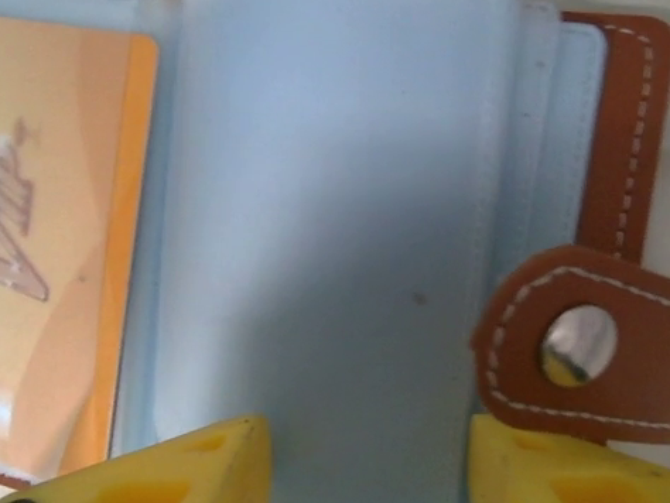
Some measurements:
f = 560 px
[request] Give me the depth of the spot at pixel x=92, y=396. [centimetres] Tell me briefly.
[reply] The spot at pixel x=92, y=396 sits 10.8cm from the camera.
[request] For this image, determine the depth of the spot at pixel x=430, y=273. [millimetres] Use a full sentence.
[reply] In this image, the depth of the spot at pixel x=430, y=273 is roughly 83mm.
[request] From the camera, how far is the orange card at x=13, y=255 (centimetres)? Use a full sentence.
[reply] The orange card at x=13, y=255 lies at roughly 11.1cm from the camera.
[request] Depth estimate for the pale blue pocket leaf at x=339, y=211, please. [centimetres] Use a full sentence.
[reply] The z-distance from the camera to the pale blue pocket leaf at x=339, y=211 is 8.5cm.
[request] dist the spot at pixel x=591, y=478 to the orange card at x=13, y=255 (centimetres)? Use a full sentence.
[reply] The segment joining the spot at pixel x=591, y=478 and the orange card at x=13, y=255 has a length of 10.7cm.
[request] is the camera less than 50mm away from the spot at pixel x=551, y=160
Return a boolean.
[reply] false
